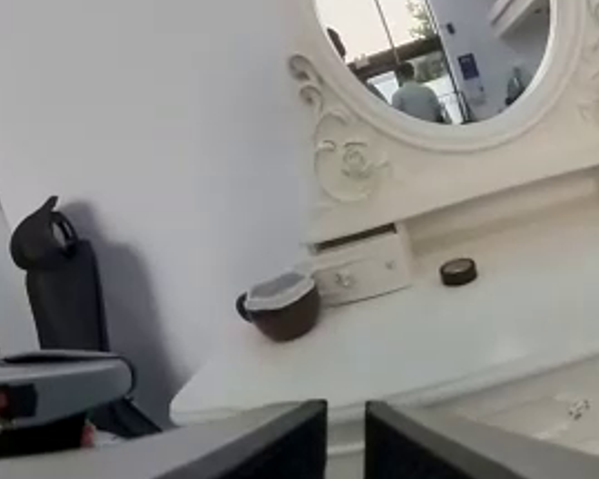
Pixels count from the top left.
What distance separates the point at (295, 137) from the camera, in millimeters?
686 mm
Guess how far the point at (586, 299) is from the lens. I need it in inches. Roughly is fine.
11 in
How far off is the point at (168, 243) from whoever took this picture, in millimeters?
865 mm
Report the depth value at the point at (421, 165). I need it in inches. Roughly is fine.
23 in
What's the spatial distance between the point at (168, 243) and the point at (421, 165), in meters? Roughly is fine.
0.65 m
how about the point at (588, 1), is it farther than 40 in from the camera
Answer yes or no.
No
